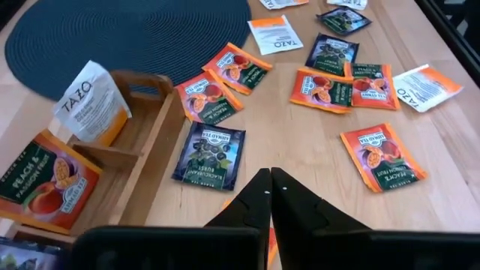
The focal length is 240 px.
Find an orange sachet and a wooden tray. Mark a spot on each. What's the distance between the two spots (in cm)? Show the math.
Orange sachet: pixel (388, 168), depth ≈ 25.9 cm
Wooden tray: pixel (132, 161), depth ≈ 22.8 cm
Offset in the image plane ≈ 26.1 cm
Depth offset = 25.9 - 22.8 = 3.1 cm
Total distance = √(offset in the image plane² + depth offset²) = √(26.1² + 3.1²) = 26.3 cm
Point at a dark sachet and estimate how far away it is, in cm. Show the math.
Location: (207, 165)
Edges: (182, 150), (238, 161)
Size in the image = √((238 - 182)² + (161 - 150)²) = 57 px
Real size ≈ 6.2 cm
Depth = focal length × real size / size in the image = 240 × 6.2 / 57 = 26.1 cm
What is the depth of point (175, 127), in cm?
26.8
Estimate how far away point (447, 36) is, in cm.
38.9
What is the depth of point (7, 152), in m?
0.265
